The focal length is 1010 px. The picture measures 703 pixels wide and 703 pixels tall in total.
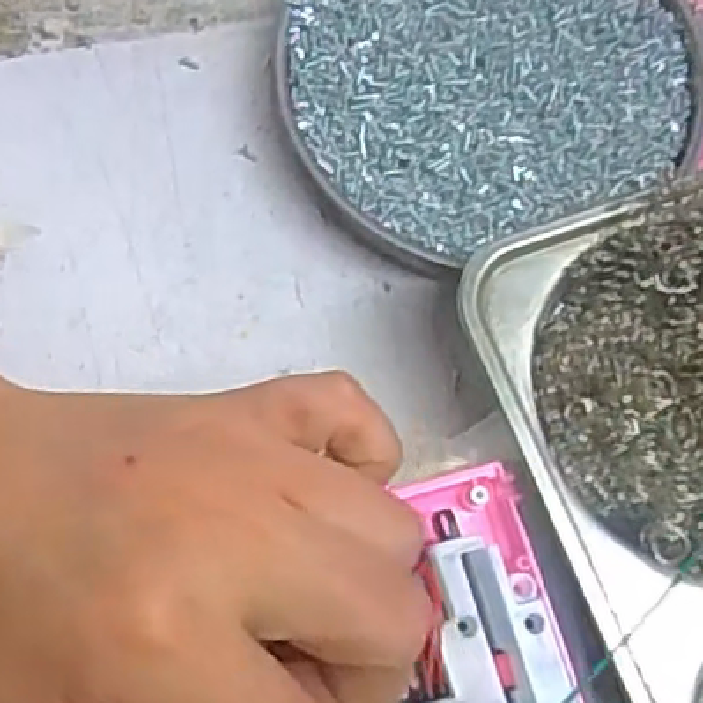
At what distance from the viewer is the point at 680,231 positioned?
0.287 m

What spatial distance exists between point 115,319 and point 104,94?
80 millimetres

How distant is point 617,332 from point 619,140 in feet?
0.243

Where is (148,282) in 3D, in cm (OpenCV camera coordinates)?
(-6.4, -2.2, 31.7)

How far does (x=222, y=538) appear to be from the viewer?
198 millimetres

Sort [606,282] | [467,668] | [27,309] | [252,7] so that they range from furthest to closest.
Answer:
[252,7] → [27,309] → [606,282] → [467,668]

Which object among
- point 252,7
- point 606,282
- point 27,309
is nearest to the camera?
point 606,282

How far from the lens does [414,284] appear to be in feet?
1.071

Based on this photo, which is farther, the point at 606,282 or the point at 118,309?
the point at 118,309

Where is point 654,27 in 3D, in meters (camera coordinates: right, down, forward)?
(0.099, -0.106, 0.332)

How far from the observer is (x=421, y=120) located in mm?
321

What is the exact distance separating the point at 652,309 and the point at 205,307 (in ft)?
0.437

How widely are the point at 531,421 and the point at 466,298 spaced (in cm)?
3.7

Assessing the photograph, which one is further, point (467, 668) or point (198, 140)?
point (198, 140)

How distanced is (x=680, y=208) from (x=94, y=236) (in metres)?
0.178

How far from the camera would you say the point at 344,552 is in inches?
8.22

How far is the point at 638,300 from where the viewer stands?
281mm

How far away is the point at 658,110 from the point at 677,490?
12.5 cm

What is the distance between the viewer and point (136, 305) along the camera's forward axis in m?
0.315

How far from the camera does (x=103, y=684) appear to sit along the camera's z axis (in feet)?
0.607

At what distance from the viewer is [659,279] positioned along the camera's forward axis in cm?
28.3

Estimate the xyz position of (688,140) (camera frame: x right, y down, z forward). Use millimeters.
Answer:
(107, -67, 325)

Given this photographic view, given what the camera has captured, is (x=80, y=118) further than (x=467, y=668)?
Yes
